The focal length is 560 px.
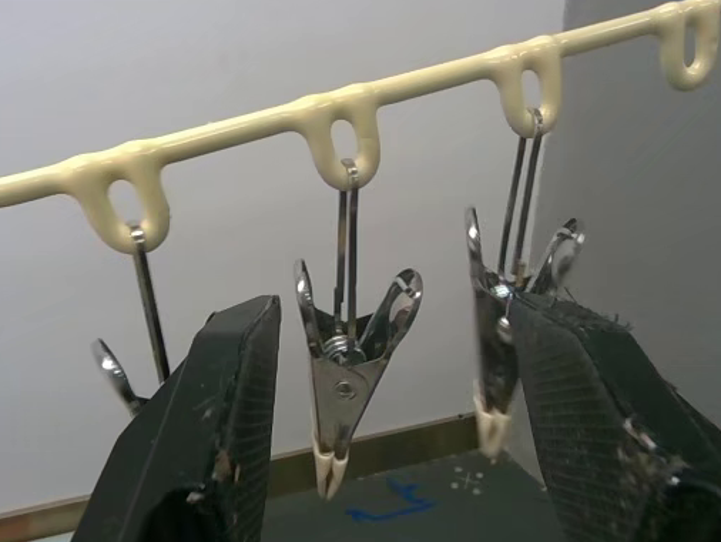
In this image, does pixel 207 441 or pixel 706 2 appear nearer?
pixel 207 441

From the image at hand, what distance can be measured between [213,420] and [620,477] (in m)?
0.048

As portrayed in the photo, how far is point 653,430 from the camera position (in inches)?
2.52

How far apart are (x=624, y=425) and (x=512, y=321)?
0.041 m

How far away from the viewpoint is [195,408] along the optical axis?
6.8 cm

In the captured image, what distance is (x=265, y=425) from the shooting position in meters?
0.083

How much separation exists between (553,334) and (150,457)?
5.8 centimetres

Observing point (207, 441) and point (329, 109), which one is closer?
point (207, 441)

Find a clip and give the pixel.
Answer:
(349, 385)

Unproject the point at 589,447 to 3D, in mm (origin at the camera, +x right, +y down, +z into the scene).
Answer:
(29, 23, 73)

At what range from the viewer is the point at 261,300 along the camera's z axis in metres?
0.098

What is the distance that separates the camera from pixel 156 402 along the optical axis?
0.069 metres

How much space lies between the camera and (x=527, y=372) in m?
0.097

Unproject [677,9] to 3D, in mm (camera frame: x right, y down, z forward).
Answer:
(93, -77, 163)

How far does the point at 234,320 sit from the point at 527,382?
0.169ft

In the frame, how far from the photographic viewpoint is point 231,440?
0.066 metres

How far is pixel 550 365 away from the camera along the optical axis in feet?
0.282
